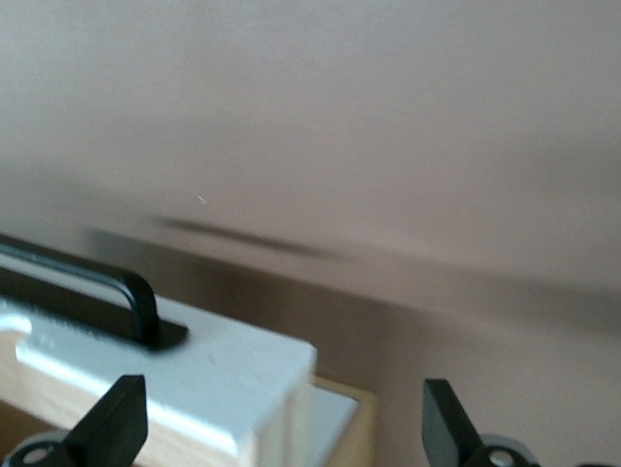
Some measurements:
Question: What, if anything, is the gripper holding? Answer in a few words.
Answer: Nothing

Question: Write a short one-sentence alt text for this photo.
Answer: A robot gripper's view of a pale wooden box-like object with a black handle on top, against a plain greyish-brown surface.

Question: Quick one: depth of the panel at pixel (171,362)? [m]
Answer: 0.245 m.

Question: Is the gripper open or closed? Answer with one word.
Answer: Open

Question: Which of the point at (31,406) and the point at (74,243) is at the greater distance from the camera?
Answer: The point at (74,243).

